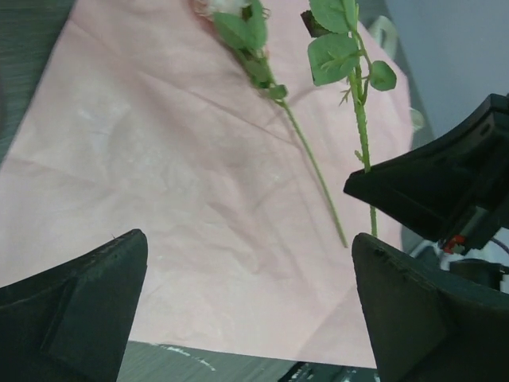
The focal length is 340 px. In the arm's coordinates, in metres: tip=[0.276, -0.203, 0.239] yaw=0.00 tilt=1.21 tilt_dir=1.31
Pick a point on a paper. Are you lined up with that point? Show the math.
Paper: pixel (156, 150)
Spot straight below the gripper: (118, 260)
Gap right in the image ≈ 0.025 m
Gap up in the image ≈ 0.114 m
Image right, in the arm's axes = (cos(yaw), sin(yaw)) = (cos(0.00), sin(0.00)) = (1.000, 0.000)
Image up, in the arm's axes = (-sin(yaw), cos(yaw)) = (0.000, 1.000)
Move = gap right · image right + gap up · image up = 0.025 · (1.000, 0.000) + 0.114 · (0.000, 1.000) = (0.025, 0.114) m
Goal = tip + move = (0.276, -0.203) + (0.025, 0.114) = (0.301, -0.089) m
Length of the move = √(0.025² + 0.114²) = 0.117 m
Lined up (within 0.02 m)? 0.117 ≥ 0.02, so no
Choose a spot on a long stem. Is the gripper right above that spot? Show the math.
Long stem: pixel (282, 103)
Spot straight below the gripper: (118, 260)
Gap right in the image ≈ 0.191 m
Gap up in the image ≈ 0.219 m
Image right, in the arm's axes = (cos(yaw), sin(yaw)) = (cos(0.00), sin(0.00)) = (1.000, 0.000)
Image up, in the arm's axes = (-sin(yaw), cos(yaw)) = (0.000, 1.000)
Move = gap right · image right + gap up · image up = 0.191 · (1.000, 0.000) + 0.219 · (0.000, 1.000) = (0.191, 0.219) m
Goal = tip + move = (0.276, -0.203) + (0.191, 0.219) = (0.467, 0.016) m
Length of the move = √(0.191² + 0.219²) = 0.291 m
Lined up (within 0.02 m)? 0.291 ≥ 0.02, so no
